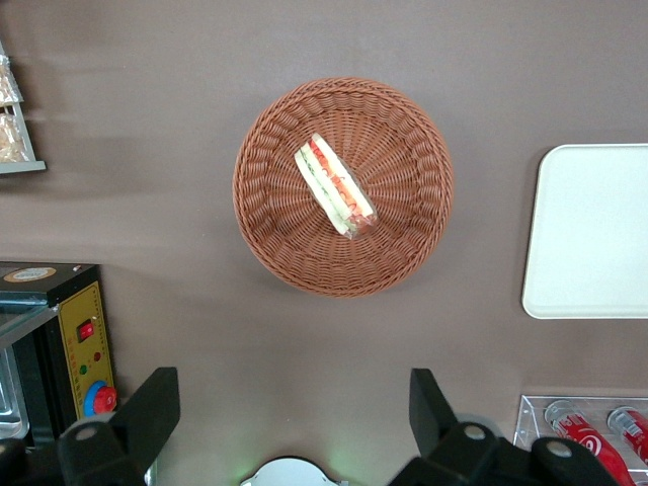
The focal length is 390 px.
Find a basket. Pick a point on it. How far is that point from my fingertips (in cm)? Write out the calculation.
Where the fingertips would meet: at (297, 374), depth ≈ 16.3 cm
Basket: at (405, 248), depth ≈ 56.3 cm
Ahead = object depth - fingertip depth = 56.3 - 16.3 = 40.0 cm
Right of the fingertips ≈ 12.5 cm
Down from the fingertips ≈ -5.2 cm
Distance = √(ahead² + right² + down²) = √(40.0² + 12.5² + (-5.2)²) = 42.2 cm
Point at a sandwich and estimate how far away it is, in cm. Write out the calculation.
Location: (334, 184)
Edge pixels: (315, 198), (352, 174)
Size in the image = √((352 - 315)² + (198 - 174)²) = 44 px
Physical size ≈ 5.3 cm
Distance from the camera = focal length · physical size / size in the image = 390 · 5.3 / 44 = 47.0 cm
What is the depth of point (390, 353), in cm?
64.8
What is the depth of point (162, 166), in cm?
57.3
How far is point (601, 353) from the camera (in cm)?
63.7
